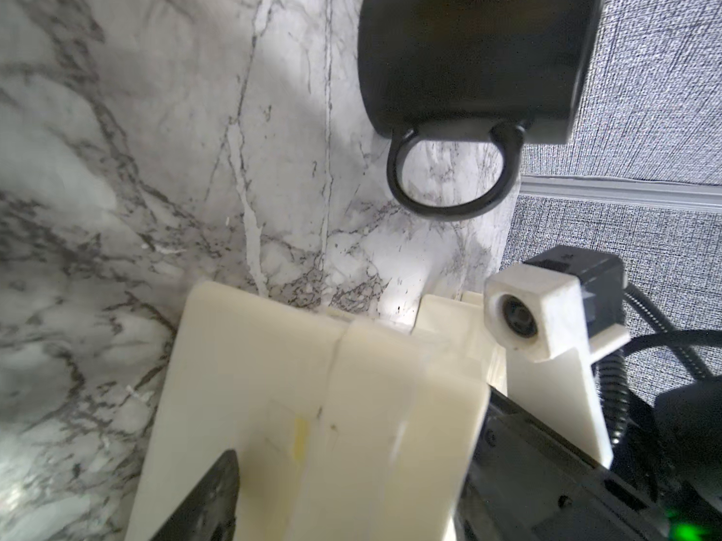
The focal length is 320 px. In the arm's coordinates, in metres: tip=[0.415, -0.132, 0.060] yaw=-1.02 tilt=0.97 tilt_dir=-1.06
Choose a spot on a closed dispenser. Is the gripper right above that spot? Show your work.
Closed dispenser: at (314, 414)
Where the gripper would land: (218, 385)
Error right in the picture ≈ -0.004 m
Error up in the picture ≈ 0.021 m, ignoring height (the point only appears below the landing spot because of the viewpoint)
Picture right, in the arm's axes = (cos(yaw), sin(yaw)) = (cos(-1.02), sin(-1.02)) = (0.523, -0.852)
Picture up, in the arm's axes = (-sin(yaw), cos(yaw)) = (0.852, 0.523)
Move = error right × picture right + error up × picture up = -0.004 × (0.523, -0.852) + 0.021 × (0.852, 0.523) = (0.016, 0.014) m
Goal = tip + move = (0.415, -0.132) + (0.016, 0.014) = (0.431, -0.118) m
Distance to move = √(0.016² + 0.014²) = 0.021 m
Lined up (within 0.02 m)? 0.021 ≥ 0.02, so no
